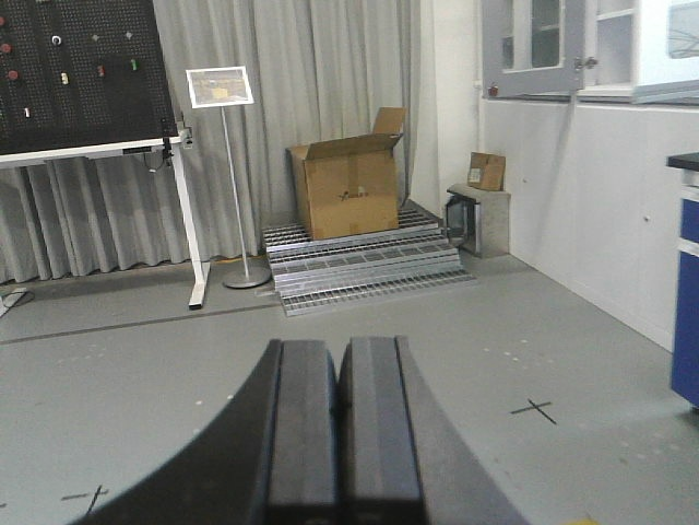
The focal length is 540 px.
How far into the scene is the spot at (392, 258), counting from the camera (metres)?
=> 2.75 m
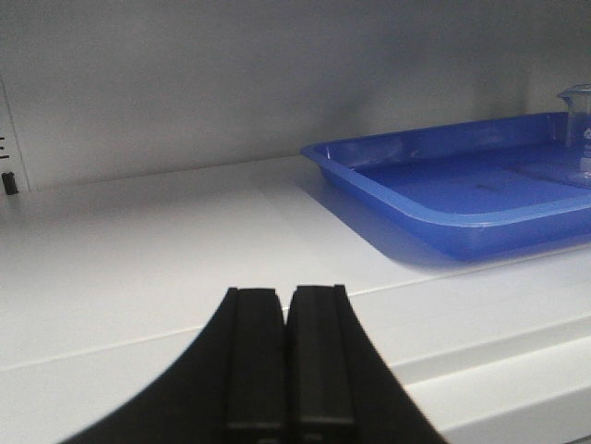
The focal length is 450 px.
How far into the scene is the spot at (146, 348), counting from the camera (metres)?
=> 0.21 m
